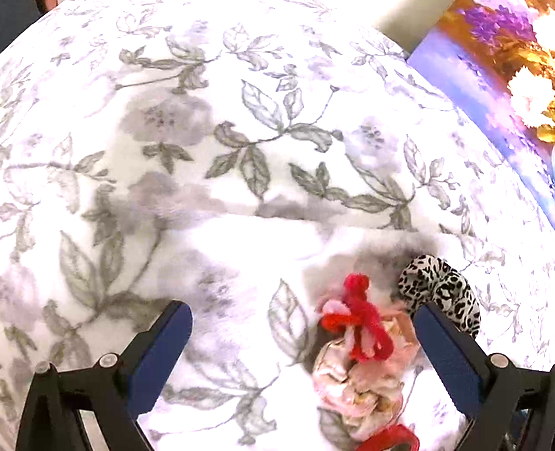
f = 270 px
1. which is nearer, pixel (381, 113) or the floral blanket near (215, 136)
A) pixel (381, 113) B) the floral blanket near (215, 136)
B) the floral blanket near (215, 136)
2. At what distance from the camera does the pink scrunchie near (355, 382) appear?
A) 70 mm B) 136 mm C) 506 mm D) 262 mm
B) 136 mm
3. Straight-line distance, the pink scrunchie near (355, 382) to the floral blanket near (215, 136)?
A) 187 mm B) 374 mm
A) 187 mm
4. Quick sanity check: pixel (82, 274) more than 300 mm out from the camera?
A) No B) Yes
A) No
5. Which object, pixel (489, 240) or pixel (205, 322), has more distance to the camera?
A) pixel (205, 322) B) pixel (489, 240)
B) pixel (489, 240)
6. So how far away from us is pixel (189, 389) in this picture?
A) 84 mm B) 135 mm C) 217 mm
B) 135 mm
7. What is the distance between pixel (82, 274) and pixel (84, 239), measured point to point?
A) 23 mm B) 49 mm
A) 23 mm
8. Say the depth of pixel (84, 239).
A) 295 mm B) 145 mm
B) 145 mm
